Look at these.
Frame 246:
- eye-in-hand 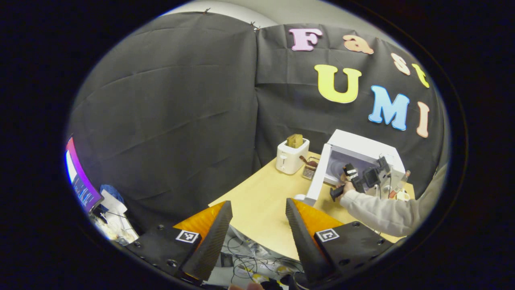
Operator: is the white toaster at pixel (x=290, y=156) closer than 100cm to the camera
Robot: Yes
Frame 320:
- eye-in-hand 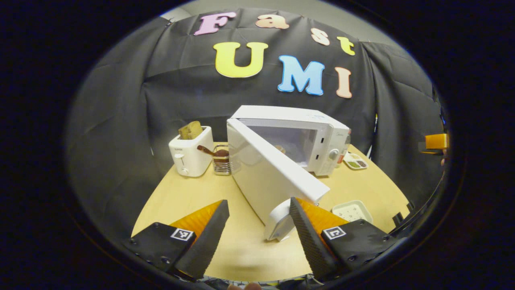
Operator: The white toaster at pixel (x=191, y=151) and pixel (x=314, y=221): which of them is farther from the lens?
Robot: white toaster at pixel (x=191, y=151)
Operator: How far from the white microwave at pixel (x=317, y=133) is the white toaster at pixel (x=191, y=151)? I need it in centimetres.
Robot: 46
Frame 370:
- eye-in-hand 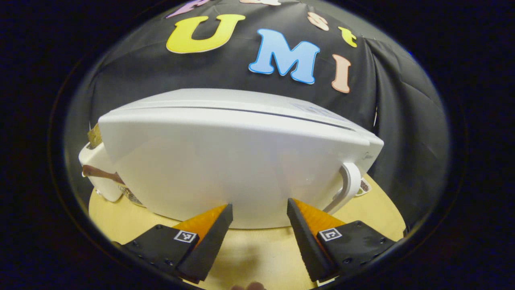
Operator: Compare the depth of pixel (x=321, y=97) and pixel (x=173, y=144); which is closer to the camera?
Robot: pixel (x=173, y=144)
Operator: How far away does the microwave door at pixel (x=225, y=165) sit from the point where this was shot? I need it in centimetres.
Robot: 11
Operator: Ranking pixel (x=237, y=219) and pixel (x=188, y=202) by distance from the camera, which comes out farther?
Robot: pixel (x=237, y=219)
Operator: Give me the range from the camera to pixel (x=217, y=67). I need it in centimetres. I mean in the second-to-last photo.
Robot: 63
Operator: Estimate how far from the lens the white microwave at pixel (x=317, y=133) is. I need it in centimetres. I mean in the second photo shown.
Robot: 42
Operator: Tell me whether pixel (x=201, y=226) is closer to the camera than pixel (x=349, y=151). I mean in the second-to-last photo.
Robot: Yes
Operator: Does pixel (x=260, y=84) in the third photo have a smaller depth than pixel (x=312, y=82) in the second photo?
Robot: Yes
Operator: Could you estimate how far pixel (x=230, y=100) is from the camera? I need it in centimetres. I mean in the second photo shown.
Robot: 76
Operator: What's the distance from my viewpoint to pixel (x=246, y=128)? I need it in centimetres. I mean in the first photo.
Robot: 104
